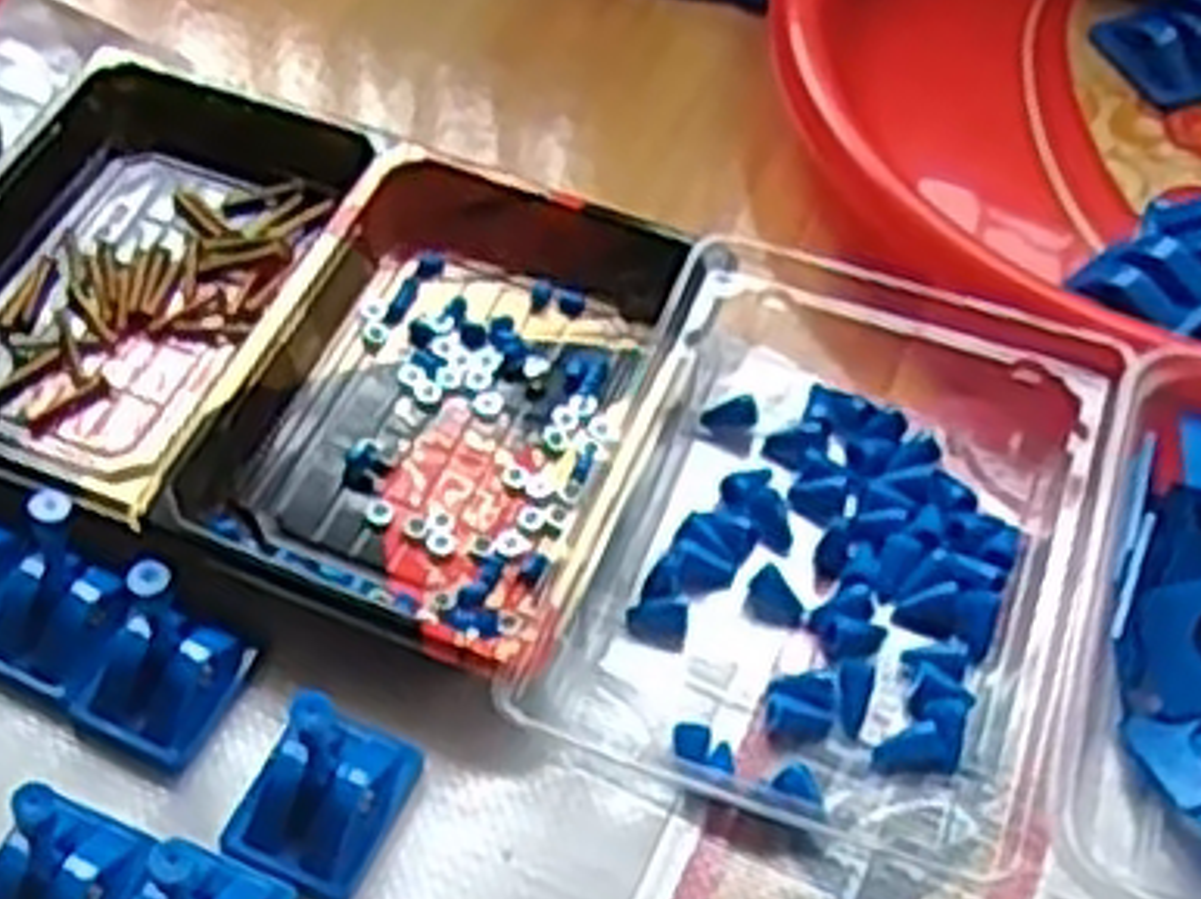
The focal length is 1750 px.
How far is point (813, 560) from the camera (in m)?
0.435
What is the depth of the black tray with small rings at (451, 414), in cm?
47.8
